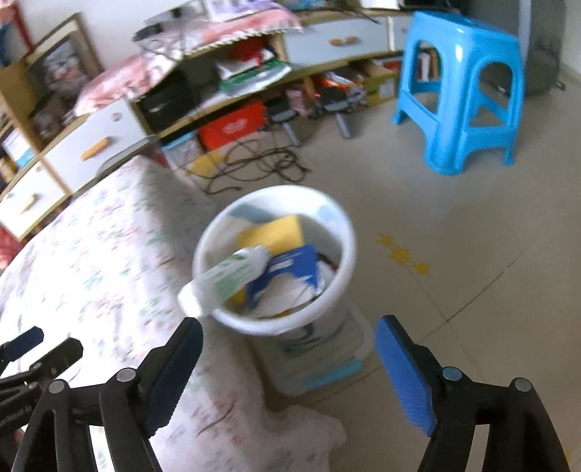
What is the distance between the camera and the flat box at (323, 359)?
36.7 cm
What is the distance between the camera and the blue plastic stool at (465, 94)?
47.2 cm
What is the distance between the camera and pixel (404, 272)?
55.2 cm
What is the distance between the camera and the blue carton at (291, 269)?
29.6 cm
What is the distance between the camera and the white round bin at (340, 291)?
24.9 cm
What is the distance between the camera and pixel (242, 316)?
27.5 cm
